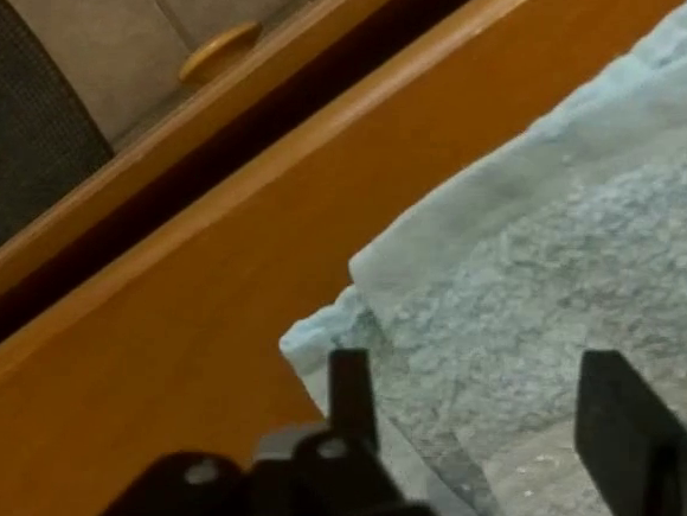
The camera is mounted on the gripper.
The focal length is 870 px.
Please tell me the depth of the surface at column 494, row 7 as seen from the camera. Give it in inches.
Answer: Roughly 7.6 inches.
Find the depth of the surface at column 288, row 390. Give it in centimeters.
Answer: Roughly 21.5 centimeters from the viewpoint.
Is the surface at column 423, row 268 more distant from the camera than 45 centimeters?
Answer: No
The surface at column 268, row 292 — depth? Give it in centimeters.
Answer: About 21.1 centimeters.
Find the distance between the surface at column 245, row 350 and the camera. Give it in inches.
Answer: Estimated at 8.5 inches.
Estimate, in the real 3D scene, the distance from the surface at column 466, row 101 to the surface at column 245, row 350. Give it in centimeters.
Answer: It's about 8.0 centimeters.
